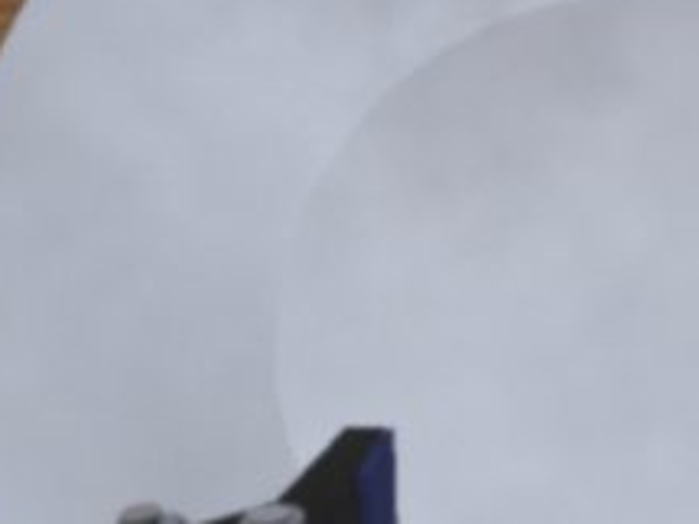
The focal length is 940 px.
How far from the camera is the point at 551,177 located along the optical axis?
0.595ft

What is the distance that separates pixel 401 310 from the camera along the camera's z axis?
19.4cm

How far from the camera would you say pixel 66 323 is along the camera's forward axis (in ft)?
0.649

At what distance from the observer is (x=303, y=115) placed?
18.8 cm

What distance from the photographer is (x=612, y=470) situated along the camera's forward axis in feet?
0.624

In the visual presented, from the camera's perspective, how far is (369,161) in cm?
19.0

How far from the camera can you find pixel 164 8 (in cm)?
18.0

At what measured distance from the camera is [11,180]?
190 millimetres

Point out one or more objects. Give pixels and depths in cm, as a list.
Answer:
- plate (645, 164): 17.6 cm
